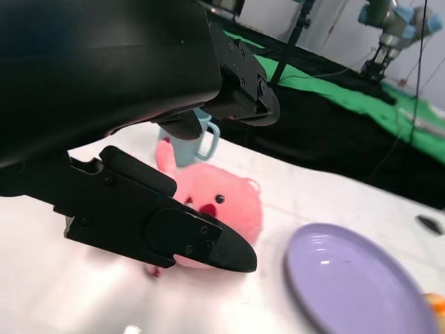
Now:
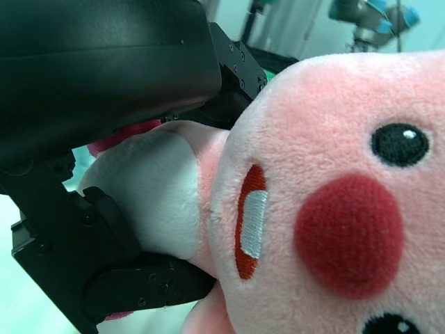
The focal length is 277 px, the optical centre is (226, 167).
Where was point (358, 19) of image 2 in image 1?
[386, 25]
